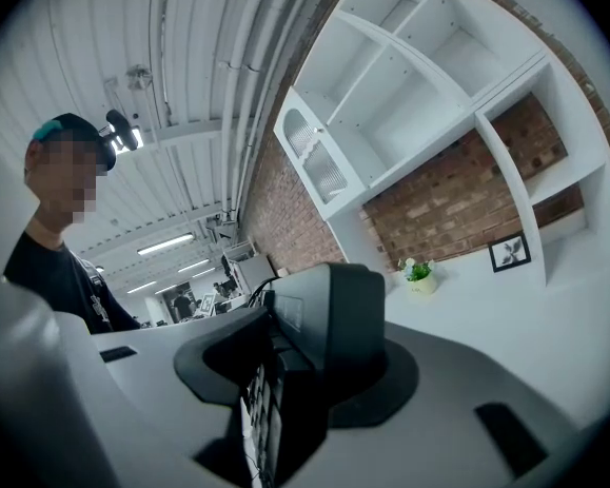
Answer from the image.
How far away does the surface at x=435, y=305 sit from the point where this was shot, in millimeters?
528 millimeters

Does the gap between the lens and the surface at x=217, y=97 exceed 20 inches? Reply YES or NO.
YES

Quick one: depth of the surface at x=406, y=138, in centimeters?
52.6 centimeters

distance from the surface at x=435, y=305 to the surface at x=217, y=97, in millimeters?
2308 millimeters

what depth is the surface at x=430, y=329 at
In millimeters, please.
458 millimeters

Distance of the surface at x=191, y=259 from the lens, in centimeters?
366.9 centimeters

